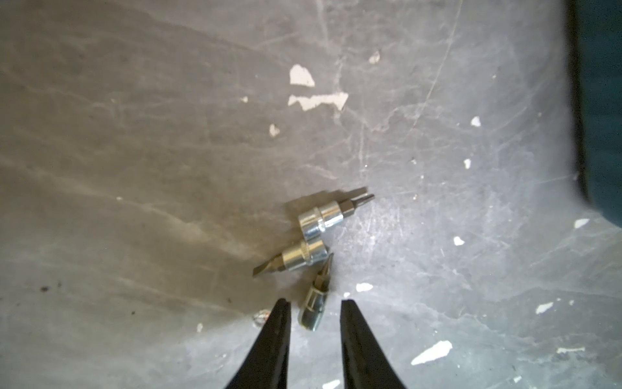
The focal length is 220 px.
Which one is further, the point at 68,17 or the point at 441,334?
the point at 441,334

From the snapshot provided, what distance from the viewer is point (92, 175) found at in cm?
7.9

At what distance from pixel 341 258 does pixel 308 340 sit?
0.151 feet

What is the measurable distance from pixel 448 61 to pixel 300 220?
8.8cm

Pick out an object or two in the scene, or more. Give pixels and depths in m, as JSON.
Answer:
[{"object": "desktop", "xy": [134, 134], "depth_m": 0.078}]

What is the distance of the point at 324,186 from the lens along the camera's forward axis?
0.311ft

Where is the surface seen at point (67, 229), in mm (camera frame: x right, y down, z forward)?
(-92, 14, 81)

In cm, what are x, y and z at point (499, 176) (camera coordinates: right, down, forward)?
(9.4, -0.6, 10.9)

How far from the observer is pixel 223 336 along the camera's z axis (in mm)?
103

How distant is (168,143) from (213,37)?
3.9 cm

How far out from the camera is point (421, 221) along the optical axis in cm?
10.7

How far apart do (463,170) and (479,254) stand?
4.7cm

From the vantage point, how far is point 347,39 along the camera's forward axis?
8.3cm

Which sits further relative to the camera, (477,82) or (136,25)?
(477,82)

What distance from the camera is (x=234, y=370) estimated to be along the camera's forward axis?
10.8cm

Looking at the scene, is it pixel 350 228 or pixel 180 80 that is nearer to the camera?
pixel 180 80

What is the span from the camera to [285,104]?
0.277 feet

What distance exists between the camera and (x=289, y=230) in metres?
0.096
